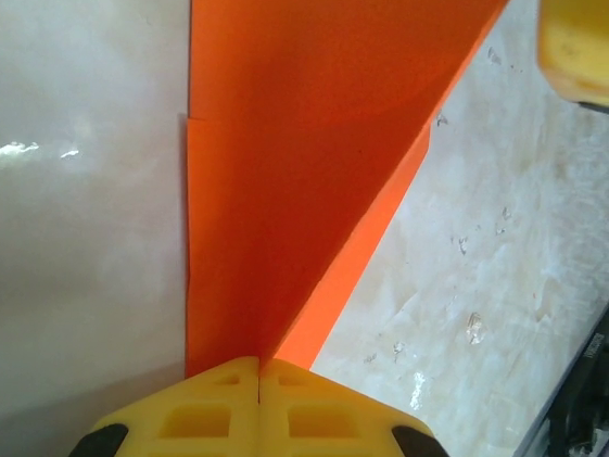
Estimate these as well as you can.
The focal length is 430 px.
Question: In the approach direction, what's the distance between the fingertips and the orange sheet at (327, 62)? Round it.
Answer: Roughly 0.02 meters.

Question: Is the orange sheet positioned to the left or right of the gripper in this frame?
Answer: Right.

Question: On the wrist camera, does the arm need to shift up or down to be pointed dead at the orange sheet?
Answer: Up.

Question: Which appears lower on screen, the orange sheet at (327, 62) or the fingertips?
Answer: The fingertips.

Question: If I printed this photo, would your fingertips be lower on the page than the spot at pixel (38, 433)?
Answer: No.

